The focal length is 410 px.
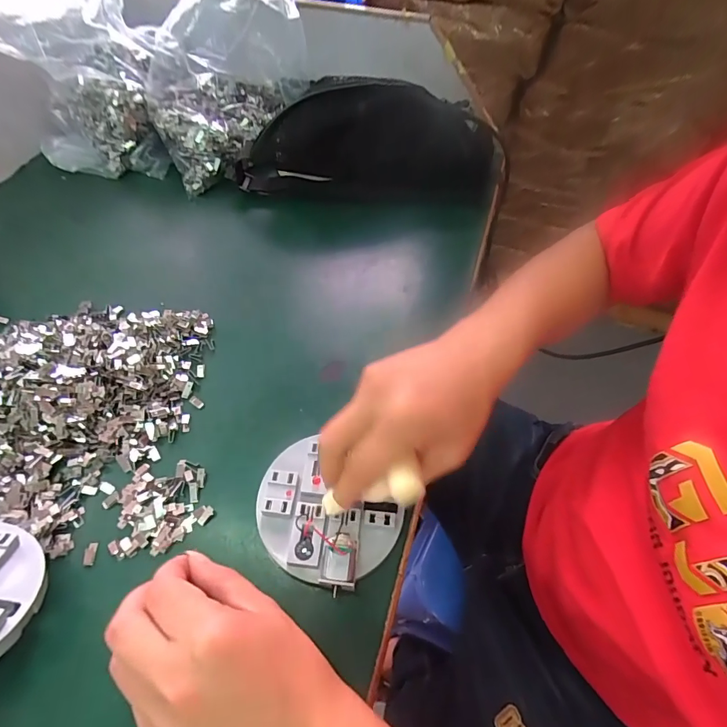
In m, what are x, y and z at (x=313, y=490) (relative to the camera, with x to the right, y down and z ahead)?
(-0.035, 0.090, 0.291)

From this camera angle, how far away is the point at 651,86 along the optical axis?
0.983 m

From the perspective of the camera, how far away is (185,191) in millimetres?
495

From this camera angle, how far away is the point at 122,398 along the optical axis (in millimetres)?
331

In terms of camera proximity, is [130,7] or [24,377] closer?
[24,377]

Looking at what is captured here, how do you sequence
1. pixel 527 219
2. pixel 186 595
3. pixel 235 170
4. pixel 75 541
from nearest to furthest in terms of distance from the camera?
pixel 186 595
pixel 75 541
pixel 235 170
pixel 527 219

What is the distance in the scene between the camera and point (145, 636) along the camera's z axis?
0.203 meters

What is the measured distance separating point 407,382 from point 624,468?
20.4 centimetres

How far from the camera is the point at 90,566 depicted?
0.279 meters

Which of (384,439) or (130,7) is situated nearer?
(384,439)

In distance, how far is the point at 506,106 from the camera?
3.578ft

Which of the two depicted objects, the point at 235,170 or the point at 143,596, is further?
the point at 235,170

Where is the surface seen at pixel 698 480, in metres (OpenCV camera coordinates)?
(0.197, 0.068, 0.240)

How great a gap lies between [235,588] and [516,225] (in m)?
1.332

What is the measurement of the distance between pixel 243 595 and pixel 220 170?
467mm

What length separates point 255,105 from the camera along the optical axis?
53.4 cm

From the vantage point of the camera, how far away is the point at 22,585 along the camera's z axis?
25.1 cm

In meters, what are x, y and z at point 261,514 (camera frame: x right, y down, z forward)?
(-0.071, 0.104, 0.283)

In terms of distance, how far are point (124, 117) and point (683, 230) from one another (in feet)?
1.892

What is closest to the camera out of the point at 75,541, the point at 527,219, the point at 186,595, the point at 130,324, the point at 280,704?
the point at 280,704

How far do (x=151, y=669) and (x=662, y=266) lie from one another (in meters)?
0.395

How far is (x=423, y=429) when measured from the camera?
0.235 meters

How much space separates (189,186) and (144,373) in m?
0.266
